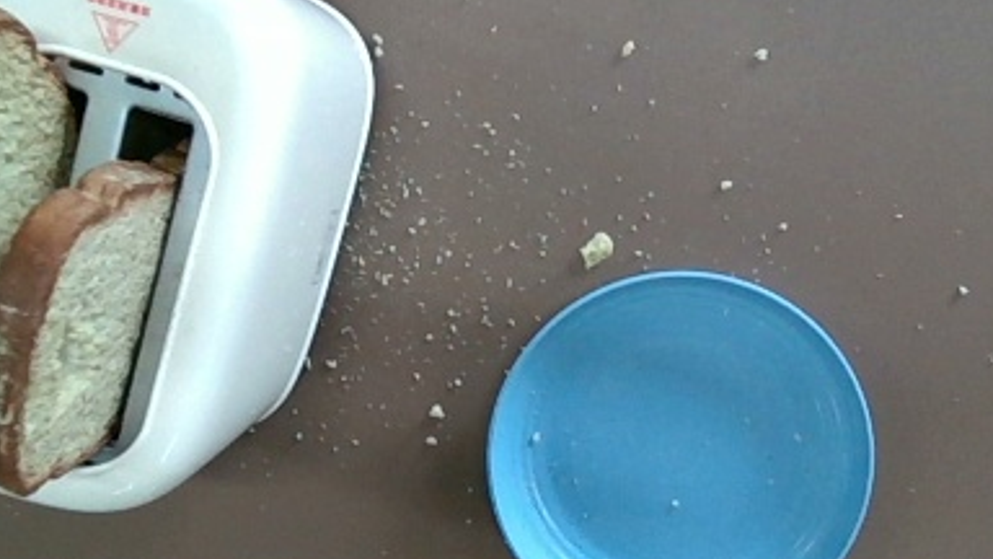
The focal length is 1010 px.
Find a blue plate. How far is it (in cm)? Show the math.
Pixel: (683, 443)
Opposite edges: (490, 458), (872, 458)
Apparent size = 872 - 490 = 382 px
Real size ≈ 19.5 cm
Depth = focal length × real size / apparent size = 1010 × 19.5 / 382 = 51.6 cm
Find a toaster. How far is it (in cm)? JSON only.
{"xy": [177, 45], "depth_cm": 36.0}
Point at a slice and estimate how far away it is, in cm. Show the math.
Pixel: (68, 304)
Opposite edges: (21, 495), (101, 166)
Apparent size = √((101 - 21)² + (495 - 166)²) = 339 px
Real size ≈ 10.9 cm
Depth = focal length × real size / apparent size = 1010 × 10.9 / 339 = 32.5 cm
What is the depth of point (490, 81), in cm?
51.7
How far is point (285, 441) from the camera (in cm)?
54.0
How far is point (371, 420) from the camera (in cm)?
53.7
